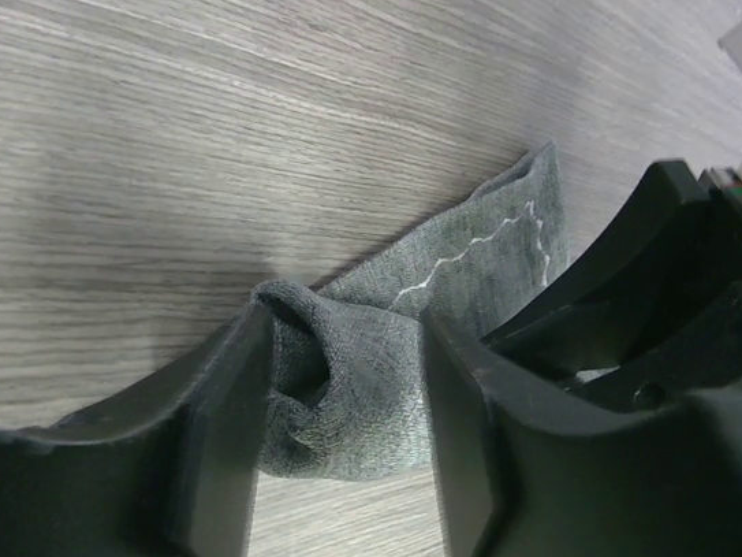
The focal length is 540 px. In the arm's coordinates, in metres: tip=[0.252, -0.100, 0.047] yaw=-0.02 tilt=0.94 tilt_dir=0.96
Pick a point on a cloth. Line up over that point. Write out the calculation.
Cloth: pixel (347, 418)
Going straight down, the gripper lands at: (294, 301)
Error right in the image ≈ 0.006 m
Error up in the image ≈ -0.033 m
Image right, in the arm's axes = (cos(yaw), sin(yaw)) = (cos(-0.02), sin(-0.02)) = (1.000, -0.020)
Image up, in the arm's axes = (-sin(yaw), cos(yaw)) = (0.020, 1.000)
Move = error right × image right + error up × image up = 0.006 × (1.000, -0.020) + (-0.033) × (0.020, 1.000) = (0.005, -0.033) m
Target = tip + move = (0.252, -0.100) + (0.005, -0.033) = (0.257, -0.133) m
Length of the move = √(0.005² + (-0.033)²) = 0.033 m
Lined up before the move (within 0.02 m)? 0.033 ≥ 0.02, so no
